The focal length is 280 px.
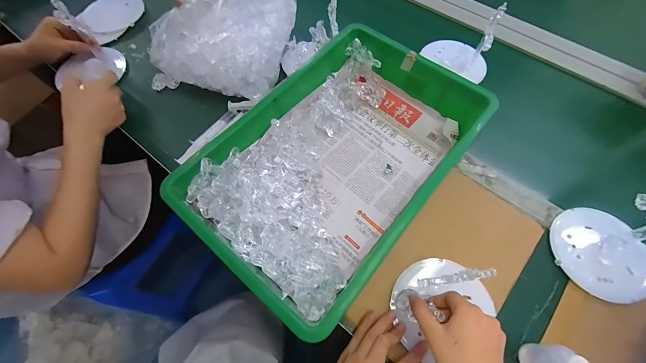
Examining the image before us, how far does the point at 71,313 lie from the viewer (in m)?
0.919

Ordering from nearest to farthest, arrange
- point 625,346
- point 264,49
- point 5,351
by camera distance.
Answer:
point 625,346 → point 264,49 → point 5,351

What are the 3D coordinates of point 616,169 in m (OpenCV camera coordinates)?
(0.692, -0.028, 0.669)

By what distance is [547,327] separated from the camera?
366 millimetres

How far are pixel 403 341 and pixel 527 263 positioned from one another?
0.683 feet

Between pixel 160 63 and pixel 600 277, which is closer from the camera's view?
pixel 600 277

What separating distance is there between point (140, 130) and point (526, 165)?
0.997 metres

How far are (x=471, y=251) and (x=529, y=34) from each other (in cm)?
50.8

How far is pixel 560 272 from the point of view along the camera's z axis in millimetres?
393

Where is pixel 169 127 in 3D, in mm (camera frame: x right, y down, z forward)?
(-315, -110, 581)

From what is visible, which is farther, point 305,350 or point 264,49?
point 305,350

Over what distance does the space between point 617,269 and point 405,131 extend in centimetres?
34.3

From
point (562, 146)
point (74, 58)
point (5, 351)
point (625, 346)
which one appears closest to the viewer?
point (625, 346)

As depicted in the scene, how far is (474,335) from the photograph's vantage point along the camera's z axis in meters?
0.271

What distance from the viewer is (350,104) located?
0.504 m

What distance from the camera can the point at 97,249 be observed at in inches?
22.94

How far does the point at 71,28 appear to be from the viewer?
53.0cm

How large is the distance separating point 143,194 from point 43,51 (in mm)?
334

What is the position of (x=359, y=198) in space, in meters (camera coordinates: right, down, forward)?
(0.057, 0.026, 0.439)

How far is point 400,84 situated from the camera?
0.491 metres

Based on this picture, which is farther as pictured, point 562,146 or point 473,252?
point 562,146

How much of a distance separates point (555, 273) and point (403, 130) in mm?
299

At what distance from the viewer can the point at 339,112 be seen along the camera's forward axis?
1.587 ft
